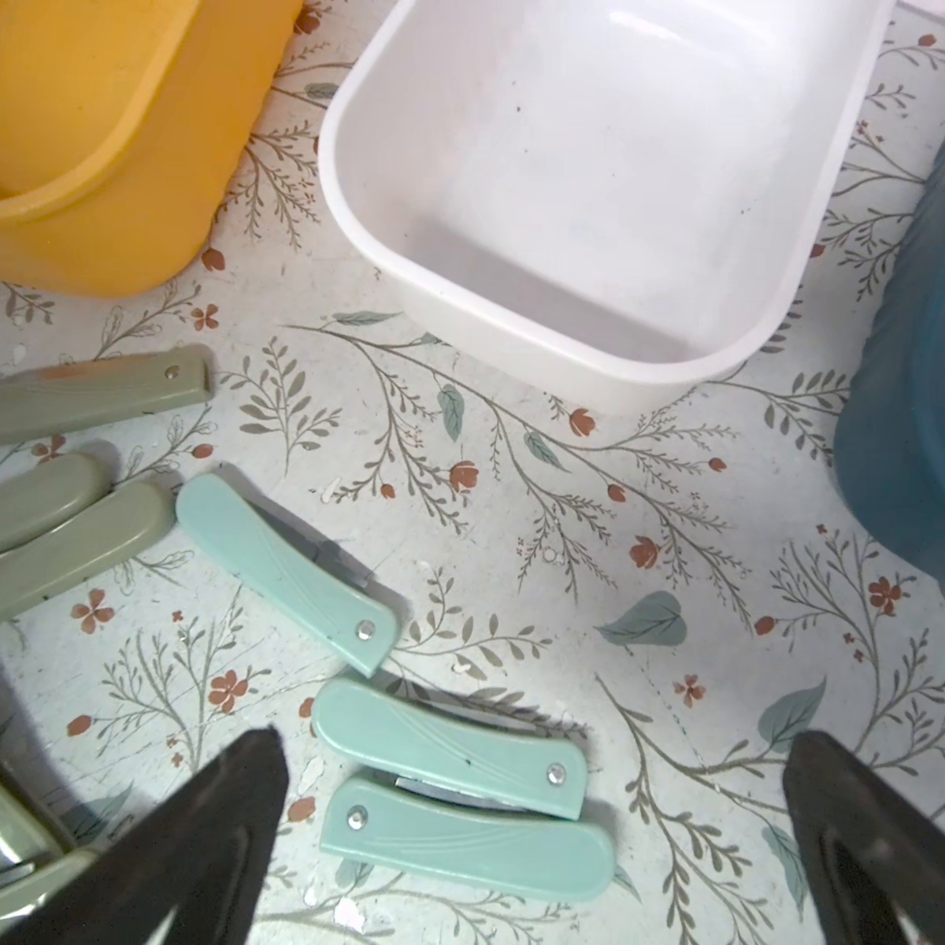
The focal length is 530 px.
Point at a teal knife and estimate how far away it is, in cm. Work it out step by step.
Position in the image: (350, 621)
Edges: (180, 491), (388, 651)
Apparent size = √((388 - 180)² + (651 - 491)²) = 262 px
True size ≈ 9.7 cm
Depth = focal length · true size / apparent size = 530 · 9.7 / 262 = 19.6 cm
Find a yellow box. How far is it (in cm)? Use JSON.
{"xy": [20, 139], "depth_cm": 24.3}
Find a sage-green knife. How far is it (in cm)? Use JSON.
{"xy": [62, 398], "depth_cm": 20.6}
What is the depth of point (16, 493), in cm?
19.5
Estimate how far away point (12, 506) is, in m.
0.193
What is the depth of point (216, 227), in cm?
23.9
